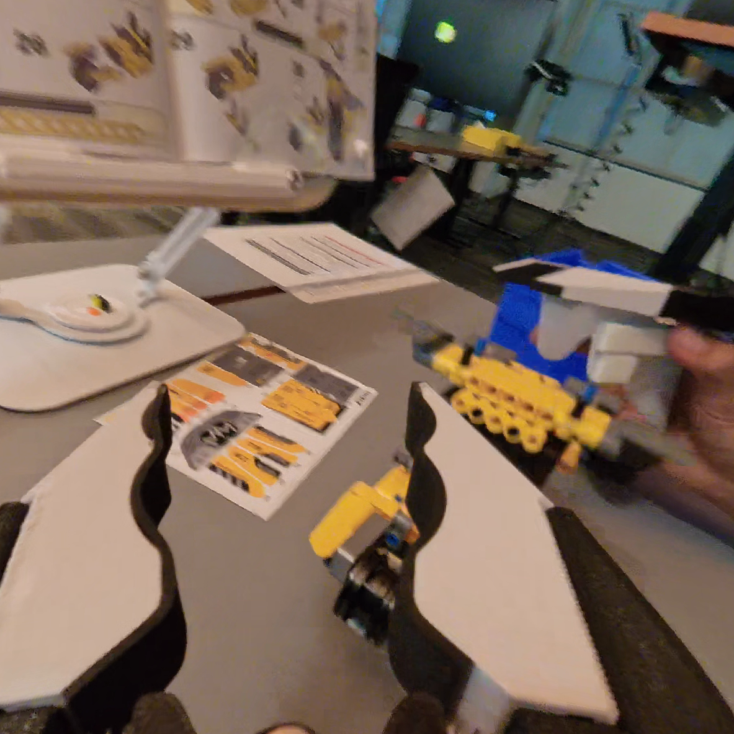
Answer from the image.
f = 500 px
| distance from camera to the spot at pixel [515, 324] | 52cm. |
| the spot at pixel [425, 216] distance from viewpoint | 341cm. |
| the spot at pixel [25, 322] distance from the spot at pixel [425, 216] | 323cm. |
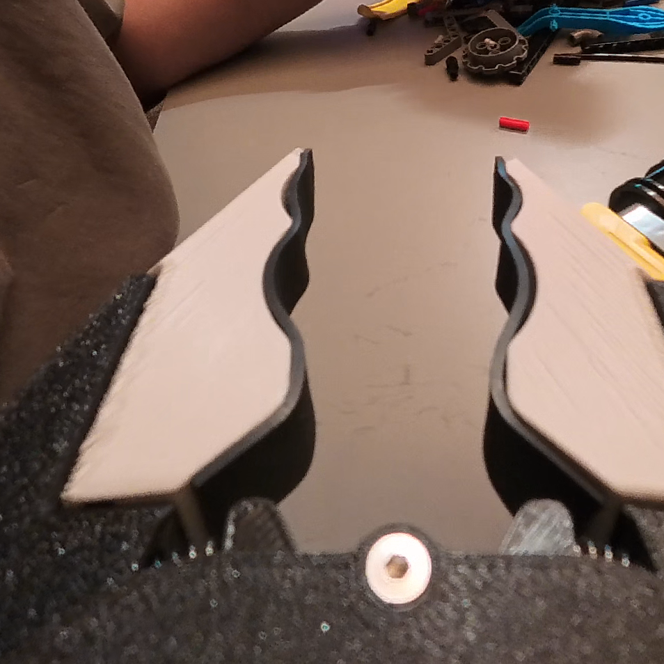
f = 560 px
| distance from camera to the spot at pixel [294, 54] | 37cm. |
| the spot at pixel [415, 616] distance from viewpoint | 6cm. |
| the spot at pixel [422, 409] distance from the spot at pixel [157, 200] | 18cm. |
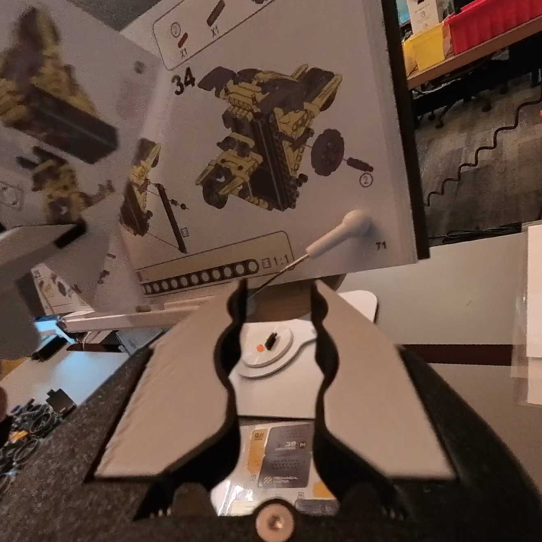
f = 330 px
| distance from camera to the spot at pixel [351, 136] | 14cm. |
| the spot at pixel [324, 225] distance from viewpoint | 15cm. |
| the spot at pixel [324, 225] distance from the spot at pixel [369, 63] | 6cm. |
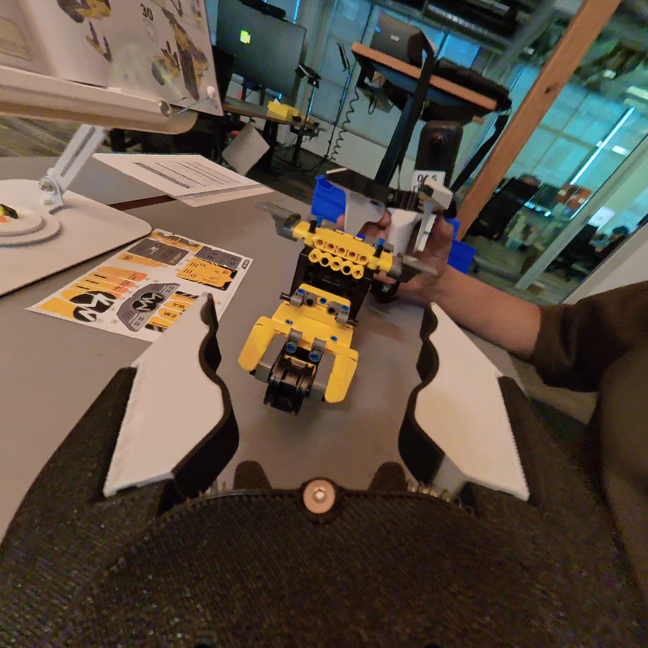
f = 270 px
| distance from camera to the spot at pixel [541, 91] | 204cm. |
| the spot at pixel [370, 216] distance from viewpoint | 31cm. |
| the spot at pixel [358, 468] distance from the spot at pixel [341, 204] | 39cm. |
